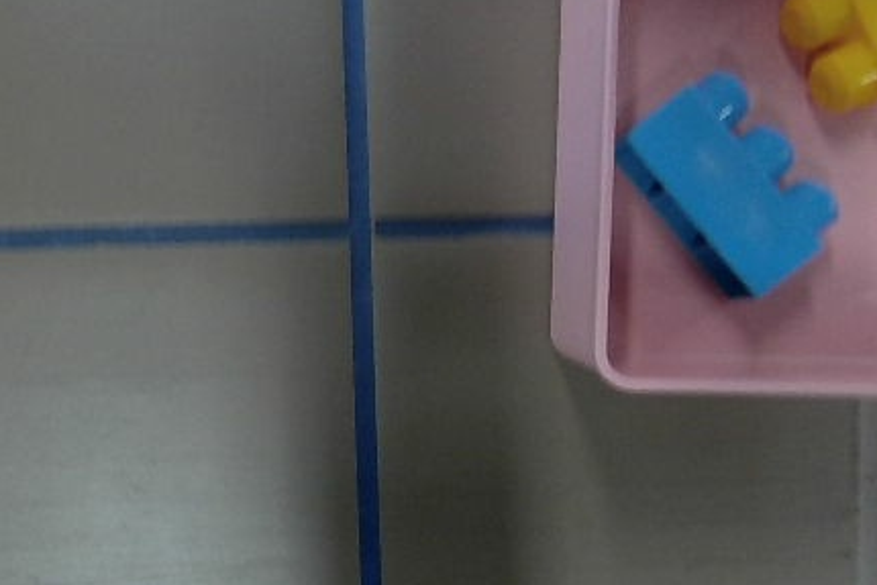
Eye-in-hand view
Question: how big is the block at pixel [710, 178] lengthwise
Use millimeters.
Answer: about 93 millimeters

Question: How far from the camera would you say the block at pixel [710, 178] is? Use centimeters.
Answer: about 41.2 centimeters

